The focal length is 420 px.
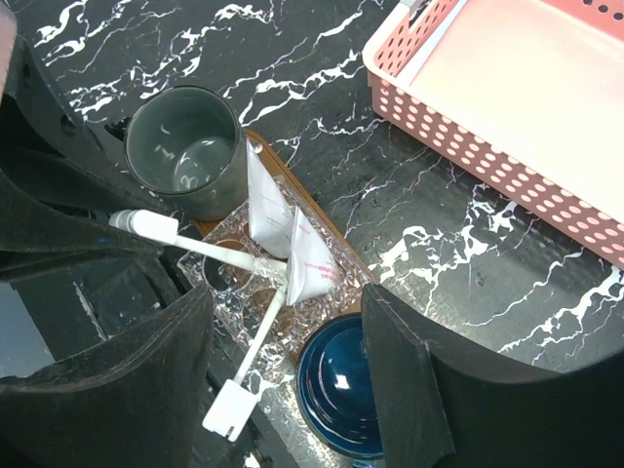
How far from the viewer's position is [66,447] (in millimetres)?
53

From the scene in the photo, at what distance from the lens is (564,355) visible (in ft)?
1.181

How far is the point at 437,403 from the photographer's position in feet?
0.241

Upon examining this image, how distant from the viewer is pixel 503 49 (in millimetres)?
422

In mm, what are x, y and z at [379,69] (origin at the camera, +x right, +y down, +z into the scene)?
(54, -132, 344)

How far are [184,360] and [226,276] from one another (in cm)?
19.0

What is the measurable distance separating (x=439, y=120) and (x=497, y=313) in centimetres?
17.3

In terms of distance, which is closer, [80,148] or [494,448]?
[494,448]

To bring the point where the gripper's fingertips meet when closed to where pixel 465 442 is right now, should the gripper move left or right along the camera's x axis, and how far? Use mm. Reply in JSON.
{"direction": "right", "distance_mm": 37}

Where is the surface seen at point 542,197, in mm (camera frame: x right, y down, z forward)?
(185, -29, 347)

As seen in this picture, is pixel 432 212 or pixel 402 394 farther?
pixel 432 212

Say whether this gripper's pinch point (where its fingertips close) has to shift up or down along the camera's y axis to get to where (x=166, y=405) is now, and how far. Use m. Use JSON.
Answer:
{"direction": "down", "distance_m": 0.018}

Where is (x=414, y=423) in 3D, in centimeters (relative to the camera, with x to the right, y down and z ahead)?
(2.1, 3.9, 8.8)

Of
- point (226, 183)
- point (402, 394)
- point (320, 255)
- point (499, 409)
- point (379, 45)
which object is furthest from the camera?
point (379, 45)

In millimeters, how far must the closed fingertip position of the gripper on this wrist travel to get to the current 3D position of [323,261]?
94

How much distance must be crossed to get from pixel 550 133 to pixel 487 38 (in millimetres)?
114

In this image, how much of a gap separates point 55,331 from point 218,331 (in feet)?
0.555

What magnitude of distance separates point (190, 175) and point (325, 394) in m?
0.233

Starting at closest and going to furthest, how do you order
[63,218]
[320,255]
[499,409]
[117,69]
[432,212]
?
[499,409] < [63,218] < [320,255] < [432,212] < [117,69]

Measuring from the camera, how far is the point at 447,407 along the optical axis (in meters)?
0.069

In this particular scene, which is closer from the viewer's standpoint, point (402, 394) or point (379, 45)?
point (402, 394)

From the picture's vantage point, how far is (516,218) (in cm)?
38.9

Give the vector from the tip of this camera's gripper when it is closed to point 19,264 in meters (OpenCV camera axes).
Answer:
(-0.115, -0.005, 0.032)

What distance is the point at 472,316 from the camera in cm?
37.4

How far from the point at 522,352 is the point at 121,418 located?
0.370 m

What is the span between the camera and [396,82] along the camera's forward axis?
341mm

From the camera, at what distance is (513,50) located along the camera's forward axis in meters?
0.421
